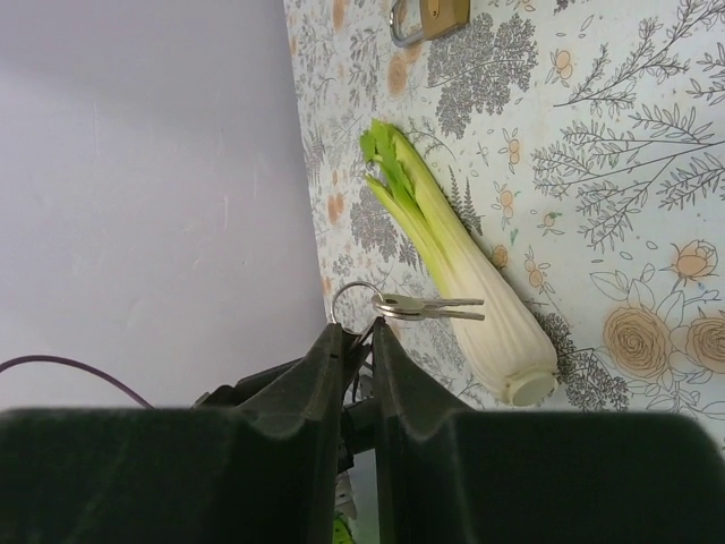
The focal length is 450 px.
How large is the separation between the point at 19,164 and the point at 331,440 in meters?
0.812

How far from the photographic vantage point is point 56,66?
0.692 meters

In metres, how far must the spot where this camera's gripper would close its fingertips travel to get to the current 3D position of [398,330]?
0.384

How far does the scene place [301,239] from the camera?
2.761 ft

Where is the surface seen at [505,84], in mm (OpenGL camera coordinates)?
(97, 131, -300)

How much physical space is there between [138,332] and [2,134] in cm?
36.3

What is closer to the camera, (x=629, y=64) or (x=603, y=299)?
(x=629, y=64)

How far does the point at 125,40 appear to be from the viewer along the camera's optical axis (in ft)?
2.375

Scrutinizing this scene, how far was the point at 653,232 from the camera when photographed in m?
0.221

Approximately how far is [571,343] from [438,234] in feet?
0.432

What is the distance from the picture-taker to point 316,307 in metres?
0.858

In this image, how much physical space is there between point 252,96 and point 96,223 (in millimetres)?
343

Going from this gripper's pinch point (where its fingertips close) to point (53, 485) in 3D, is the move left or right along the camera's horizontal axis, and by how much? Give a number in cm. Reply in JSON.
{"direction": "left", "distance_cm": 2.1}

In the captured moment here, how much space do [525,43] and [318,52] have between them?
42.9 centimetres

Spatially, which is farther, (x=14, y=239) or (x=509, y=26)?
(x=14, y=239)

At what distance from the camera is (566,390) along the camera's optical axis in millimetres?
292

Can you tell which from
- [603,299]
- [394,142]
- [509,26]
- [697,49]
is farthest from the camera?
[394,142]

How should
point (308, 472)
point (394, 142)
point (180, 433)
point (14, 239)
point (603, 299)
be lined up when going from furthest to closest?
1. point (14, 239)
2. point (394, 142)
3. point (603, 299)
4. point (308, 472)
5. point (180, 433)

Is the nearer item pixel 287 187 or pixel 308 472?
pixel 308 472

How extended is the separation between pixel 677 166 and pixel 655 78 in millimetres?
43

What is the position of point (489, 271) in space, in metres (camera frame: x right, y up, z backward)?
(0.090, 0.004, -0.317)

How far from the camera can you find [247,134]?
2.620 feet

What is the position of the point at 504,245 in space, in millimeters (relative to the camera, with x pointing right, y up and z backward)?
(104, 23, -327)

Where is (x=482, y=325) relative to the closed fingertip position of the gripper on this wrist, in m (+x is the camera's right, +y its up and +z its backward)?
(0.081, -0.014, -0.149)

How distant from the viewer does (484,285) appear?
12.18 inches

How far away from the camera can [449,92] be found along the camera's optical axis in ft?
1.182

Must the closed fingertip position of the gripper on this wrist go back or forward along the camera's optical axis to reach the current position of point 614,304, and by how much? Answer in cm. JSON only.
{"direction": "forward", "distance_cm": 9.9}
